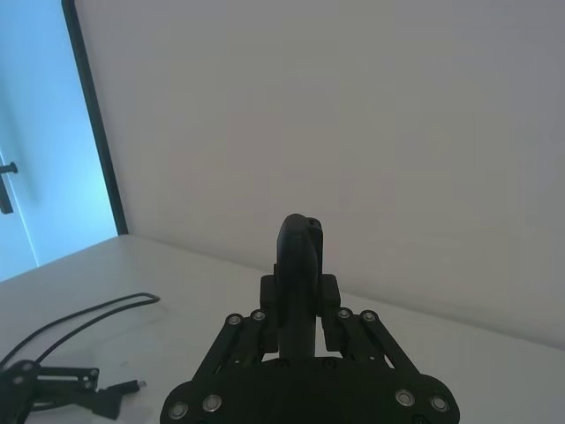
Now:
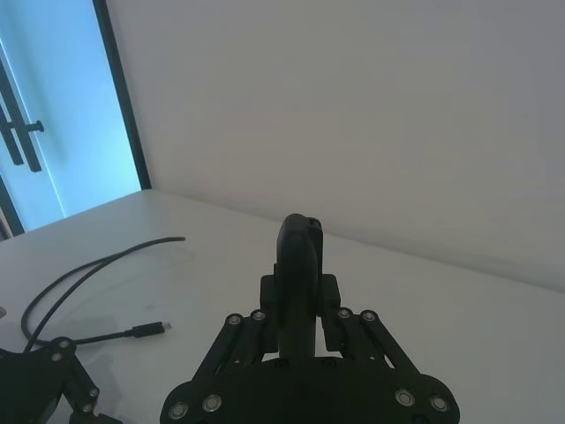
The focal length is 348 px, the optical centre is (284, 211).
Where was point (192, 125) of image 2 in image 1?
[169, 175]
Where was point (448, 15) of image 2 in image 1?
[399, 90]
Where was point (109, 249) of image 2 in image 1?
[84, 301]
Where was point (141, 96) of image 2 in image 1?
[120, 146]
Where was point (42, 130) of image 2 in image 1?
[16, 171]
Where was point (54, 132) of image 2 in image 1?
[28, 173]
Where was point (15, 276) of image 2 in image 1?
out of view
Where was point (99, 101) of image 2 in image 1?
[77, 146]
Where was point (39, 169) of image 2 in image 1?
[10, 211]
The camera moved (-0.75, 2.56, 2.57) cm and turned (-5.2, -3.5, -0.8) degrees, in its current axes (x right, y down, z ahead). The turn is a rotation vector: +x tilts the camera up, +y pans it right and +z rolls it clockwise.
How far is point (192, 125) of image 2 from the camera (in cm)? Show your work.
Match in image 1: (169, 175)
Lens distortion: small
Without the rotation = (169, 175) rotated by (5.2, 3.5, 0.8) degrees = (191, 142)
Disparity in y = 142 - 125 = 17 px
Pixels from centre = 142 - 211 = -69 px
Depth = (focal length · move down - pixels from centre · move ahead) / disparity = (348 · 2.56 - (-69) · 2.57) / 17 = (890.88 - (-177.33)) / 17 = 1068.21 / 17 = 62.8 cm
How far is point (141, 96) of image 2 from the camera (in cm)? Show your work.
Match in image 1: (120, 146)
Lens distortion: small
Without the rotation = (120, 146) rotated by (5.2, 3.5, 0.8) degrees = (143, 113)
Disparity in y = 113 - 96 = 17 px
Pixels from centre = 113 - 211 = -98 px
Depth = (focal length · move down - pixels from centre · move ahead) / disparity = (348 · 2.56 - (-98) · 2.57) / 17 = (890.88 - (-251.86)) / 17 = 1142.74 / 17 = 67.2 cm
